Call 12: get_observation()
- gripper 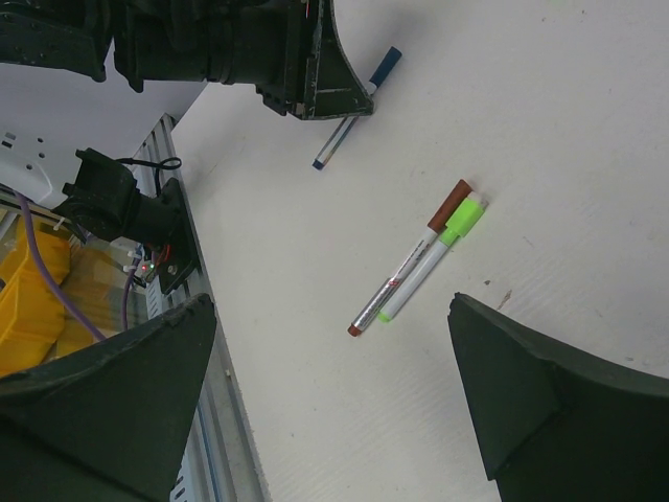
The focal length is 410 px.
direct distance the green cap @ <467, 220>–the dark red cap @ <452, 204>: 1.8 cm.
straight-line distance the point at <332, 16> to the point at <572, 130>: 19.2 cm.
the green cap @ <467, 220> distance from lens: 27.9 cm.
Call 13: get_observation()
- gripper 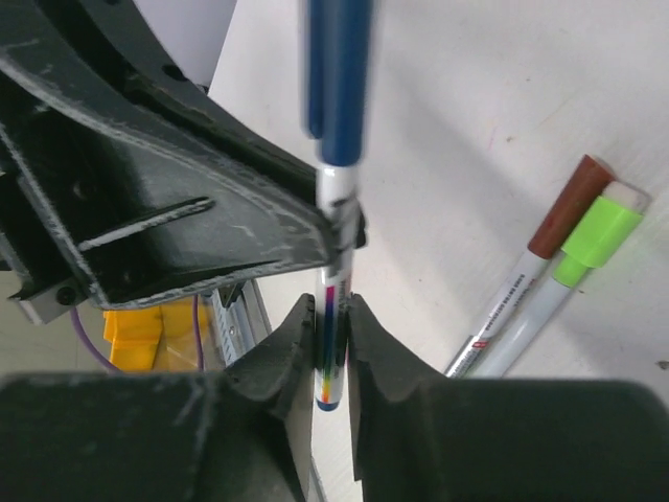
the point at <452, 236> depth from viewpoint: 21.4 cm.
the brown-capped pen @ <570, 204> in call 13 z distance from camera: 15.5 cm.
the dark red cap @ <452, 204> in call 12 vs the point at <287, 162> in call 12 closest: The dark red cap @ <452, 204> in call 12.
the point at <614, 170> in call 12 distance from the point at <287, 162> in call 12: 31.0 cm.
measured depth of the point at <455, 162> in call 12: 31.3 cm.
